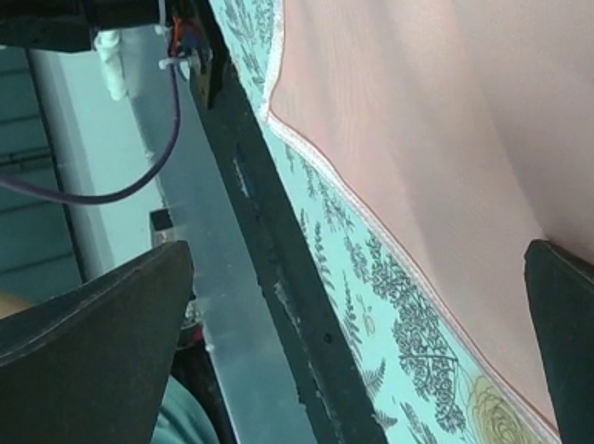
farther from camera (pixel (195, 228) vs pixel (243, 37)) = pixel (195, 228)
farther from camera (pixel (341, 105) vs pixel (65, 90)) = pixel (65, 90)
farther from camera (pixel (428, 236) vs pixel (124, 236)) = pixel (124, 236)
